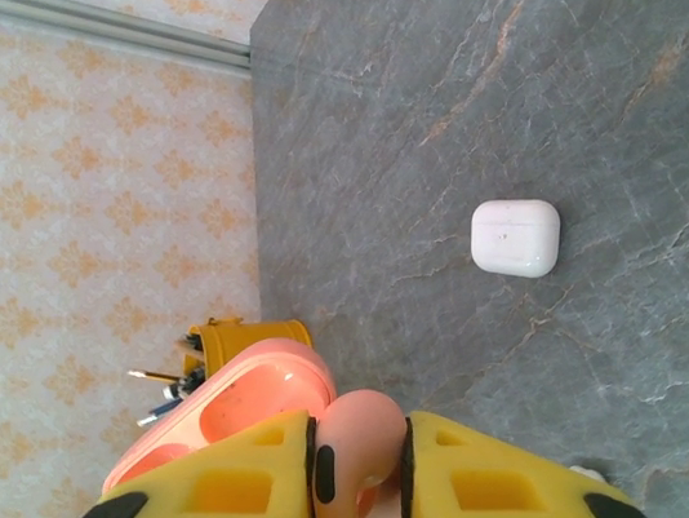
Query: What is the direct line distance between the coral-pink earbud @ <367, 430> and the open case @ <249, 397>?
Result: around 1.1 inches
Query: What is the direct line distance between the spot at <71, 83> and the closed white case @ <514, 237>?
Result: around 25.6 inches
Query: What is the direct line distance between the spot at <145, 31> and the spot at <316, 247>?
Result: around 17.3 inches
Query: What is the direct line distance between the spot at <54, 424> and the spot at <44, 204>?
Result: around 10.5 inches
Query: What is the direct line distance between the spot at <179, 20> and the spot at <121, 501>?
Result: around 30.9 inches
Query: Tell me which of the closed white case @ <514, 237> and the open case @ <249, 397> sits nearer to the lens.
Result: the open case
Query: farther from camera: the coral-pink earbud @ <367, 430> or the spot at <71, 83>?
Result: the spot at <71, 83>
